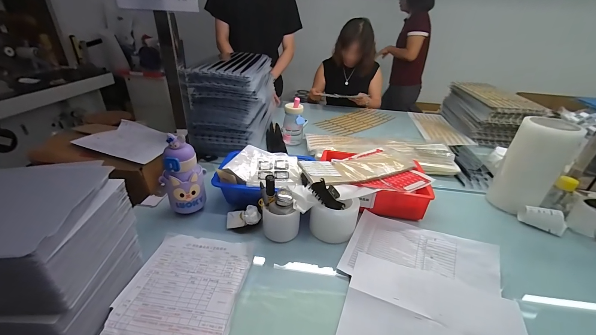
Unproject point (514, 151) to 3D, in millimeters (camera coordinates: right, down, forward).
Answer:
(591, -43, 702)

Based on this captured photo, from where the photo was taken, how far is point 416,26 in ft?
6.490

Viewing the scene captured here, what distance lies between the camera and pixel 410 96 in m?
2.137

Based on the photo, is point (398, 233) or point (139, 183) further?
point (139, 183)

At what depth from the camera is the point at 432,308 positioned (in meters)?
0.459

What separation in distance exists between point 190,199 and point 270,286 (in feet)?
0.958

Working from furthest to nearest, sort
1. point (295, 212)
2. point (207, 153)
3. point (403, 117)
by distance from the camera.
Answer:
point (403, 117) → point (207, 153) → point (295, 212)

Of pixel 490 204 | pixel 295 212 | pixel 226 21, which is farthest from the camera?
pixel 226 21

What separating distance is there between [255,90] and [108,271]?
64.6cm

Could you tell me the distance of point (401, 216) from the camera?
680 millimetres

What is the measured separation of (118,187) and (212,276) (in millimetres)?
237

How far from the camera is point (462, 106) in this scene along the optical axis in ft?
4.246

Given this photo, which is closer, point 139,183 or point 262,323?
point 262,323

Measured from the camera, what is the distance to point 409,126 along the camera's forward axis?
132.3cm

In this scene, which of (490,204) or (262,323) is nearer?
(262,323)

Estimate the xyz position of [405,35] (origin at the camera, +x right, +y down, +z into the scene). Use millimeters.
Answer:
(883, -1087, 2119)

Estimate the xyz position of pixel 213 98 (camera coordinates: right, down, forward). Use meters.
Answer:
(-0.283, -0.234, 0.866)

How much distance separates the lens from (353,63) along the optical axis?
154.9 cm

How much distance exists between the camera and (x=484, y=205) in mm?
777

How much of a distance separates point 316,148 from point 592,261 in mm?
821

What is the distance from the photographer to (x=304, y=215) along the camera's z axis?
2.039 feet

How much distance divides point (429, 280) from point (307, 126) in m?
0.893

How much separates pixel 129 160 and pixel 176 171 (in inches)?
11.44
